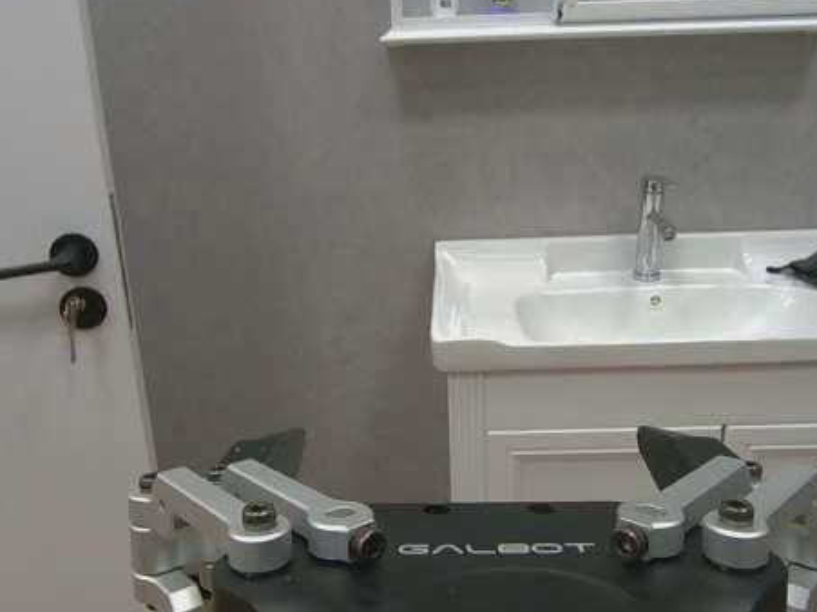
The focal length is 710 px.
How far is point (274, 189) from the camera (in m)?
1.362
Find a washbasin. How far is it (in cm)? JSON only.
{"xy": [524, 303], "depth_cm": 124.8}
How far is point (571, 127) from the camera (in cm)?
132.5
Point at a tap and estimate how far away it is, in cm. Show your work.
Pixel: (656, 230)
Endpoints: (653, 280), (662, 178)
Size in the image = sqrt((662 - 653)^2 + (280 - 178)^2) = 102 px
Actual size ≈ 19.0 cm
Depth = focal length * actual size / size in the image = 710 * 19.0 / 102 = 132.3 cm
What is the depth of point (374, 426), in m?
1.487
